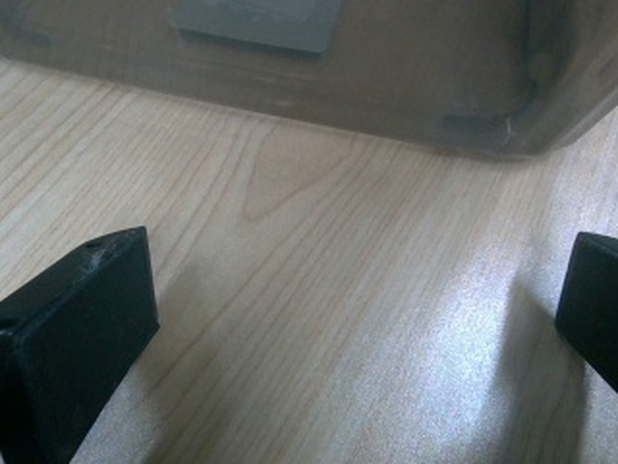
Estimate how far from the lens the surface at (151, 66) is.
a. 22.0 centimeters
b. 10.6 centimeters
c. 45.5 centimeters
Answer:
b
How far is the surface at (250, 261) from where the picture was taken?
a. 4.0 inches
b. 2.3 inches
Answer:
a
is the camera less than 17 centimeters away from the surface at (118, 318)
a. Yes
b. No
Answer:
a
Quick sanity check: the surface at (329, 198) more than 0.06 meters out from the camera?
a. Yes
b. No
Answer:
a
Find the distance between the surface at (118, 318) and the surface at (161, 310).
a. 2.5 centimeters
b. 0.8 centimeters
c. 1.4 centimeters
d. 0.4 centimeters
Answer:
a
